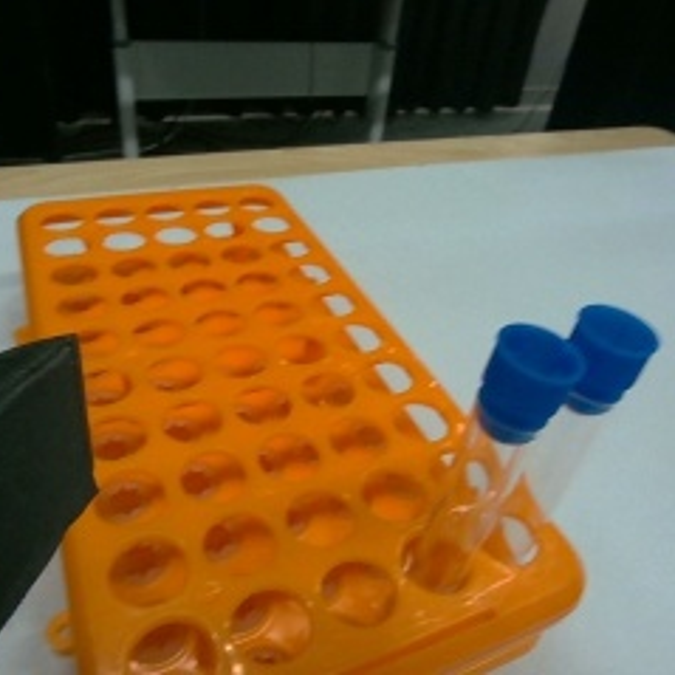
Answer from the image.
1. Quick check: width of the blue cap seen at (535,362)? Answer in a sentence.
The physical width of the blue cap seen at (535,362) comes out to 1.5 cm.
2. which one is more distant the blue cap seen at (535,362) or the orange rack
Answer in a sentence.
Between the blue cap seen at (535,362) and the orange rack, the greater distance from the camera belongs to the orange rack.
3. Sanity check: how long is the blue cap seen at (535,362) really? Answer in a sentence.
The maximum extent of the blue cap seen at (535,362) is roughly 2.2 cm.
